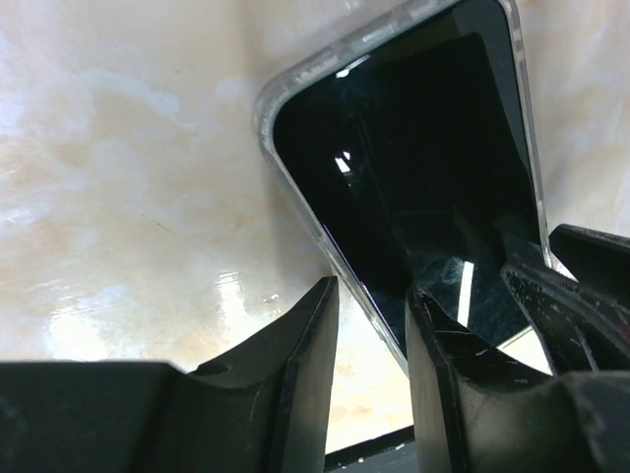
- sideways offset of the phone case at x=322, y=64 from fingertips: Left 0.5 inches
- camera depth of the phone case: 4.2 inches
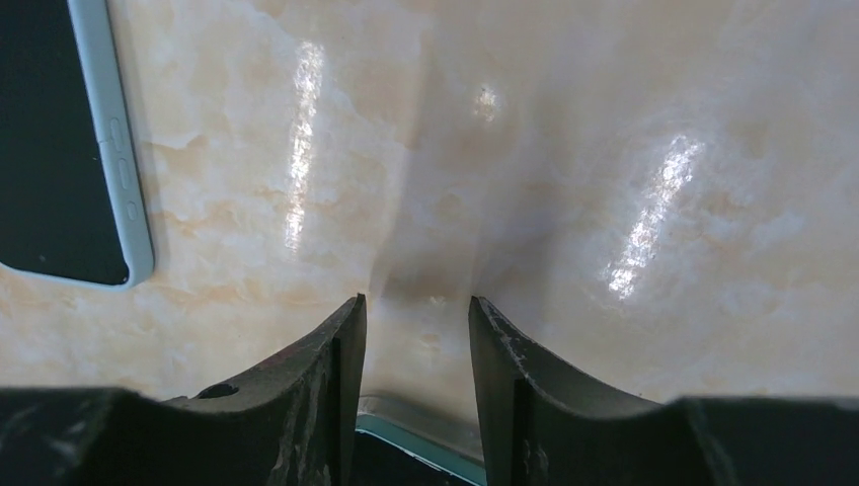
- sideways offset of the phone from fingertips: Left 5.3 inches
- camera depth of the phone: 6.7 inches
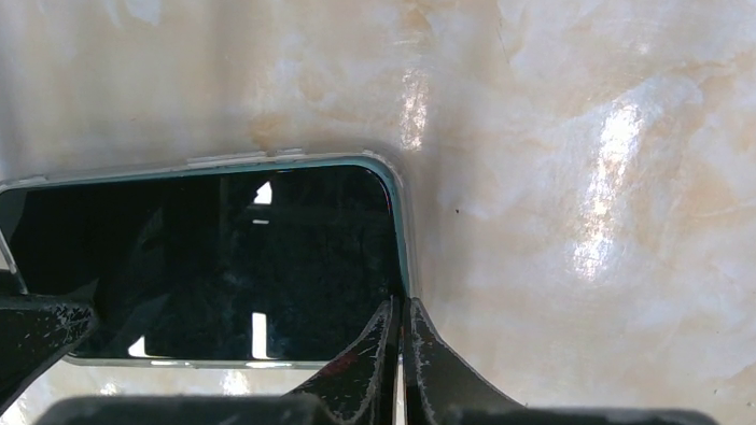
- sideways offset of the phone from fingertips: Left 2.3 inches
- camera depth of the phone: 6.3 inches
